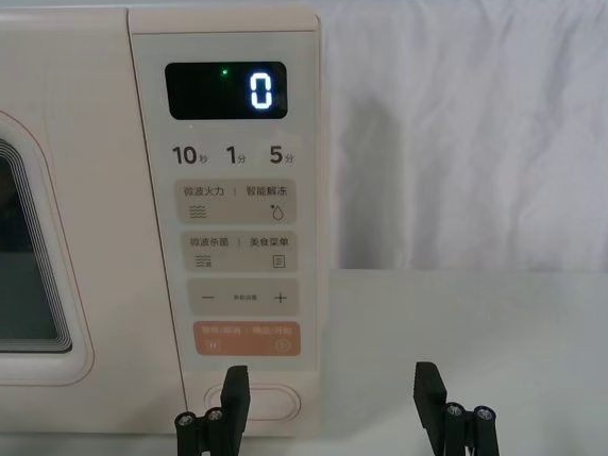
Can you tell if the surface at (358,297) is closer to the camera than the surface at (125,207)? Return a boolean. False
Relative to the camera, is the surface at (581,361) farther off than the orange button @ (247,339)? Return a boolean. True
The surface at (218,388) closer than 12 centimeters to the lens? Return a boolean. False
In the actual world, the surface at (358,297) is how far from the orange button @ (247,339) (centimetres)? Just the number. 22.8
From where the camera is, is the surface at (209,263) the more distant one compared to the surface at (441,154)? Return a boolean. False
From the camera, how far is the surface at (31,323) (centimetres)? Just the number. 24.2
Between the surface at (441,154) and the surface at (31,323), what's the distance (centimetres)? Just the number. 46.2
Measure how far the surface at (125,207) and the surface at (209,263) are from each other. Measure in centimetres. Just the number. 4.9
